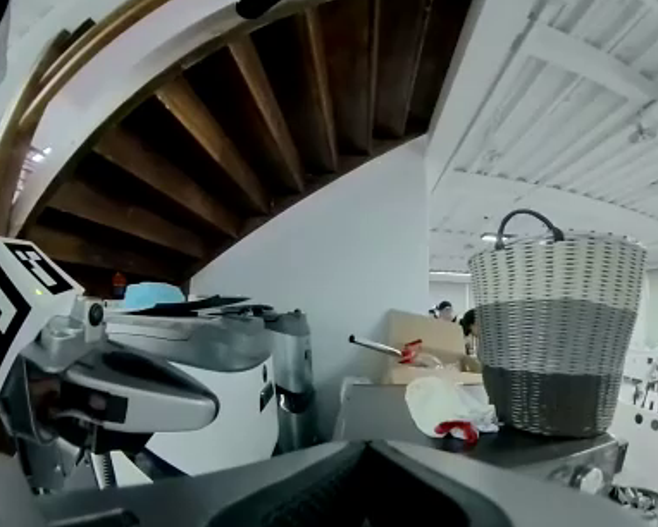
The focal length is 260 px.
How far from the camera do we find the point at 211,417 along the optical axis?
0.508 feet

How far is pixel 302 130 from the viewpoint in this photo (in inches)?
57.44

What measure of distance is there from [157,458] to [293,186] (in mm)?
1677

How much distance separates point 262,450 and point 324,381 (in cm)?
120.6

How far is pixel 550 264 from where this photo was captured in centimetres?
39.0

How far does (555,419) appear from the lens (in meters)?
0.335

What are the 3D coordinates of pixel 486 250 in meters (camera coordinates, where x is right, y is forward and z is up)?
(0.354, 0.529, 0.041)

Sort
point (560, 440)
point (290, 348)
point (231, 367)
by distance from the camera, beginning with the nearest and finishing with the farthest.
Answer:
point (560, 440)
point (231, 367)
point (290, 348)

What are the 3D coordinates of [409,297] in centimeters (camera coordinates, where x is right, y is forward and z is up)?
(58.2, 181.4, -23.5)

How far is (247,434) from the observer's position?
531 mm

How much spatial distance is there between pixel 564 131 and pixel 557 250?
217.9 centimetres

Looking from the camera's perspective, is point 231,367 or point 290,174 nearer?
point 231,367

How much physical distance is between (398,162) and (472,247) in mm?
3231

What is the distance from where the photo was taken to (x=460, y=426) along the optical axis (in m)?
0.397

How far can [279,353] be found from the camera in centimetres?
120.6

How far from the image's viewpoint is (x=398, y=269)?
6.031 ft

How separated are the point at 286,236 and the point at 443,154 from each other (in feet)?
4.538

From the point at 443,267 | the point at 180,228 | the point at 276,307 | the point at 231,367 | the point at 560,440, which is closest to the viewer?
the point at 560,440

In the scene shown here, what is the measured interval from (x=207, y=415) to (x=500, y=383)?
588mm

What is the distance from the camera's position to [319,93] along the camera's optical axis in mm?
1174

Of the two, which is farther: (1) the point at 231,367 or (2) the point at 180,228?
(2) the point at 180,228

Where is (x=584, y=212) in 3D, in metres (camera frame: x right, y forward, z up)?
(3.406, 2.584, 0.883)

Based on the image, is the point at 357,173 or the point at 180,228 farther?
the point at 357,173
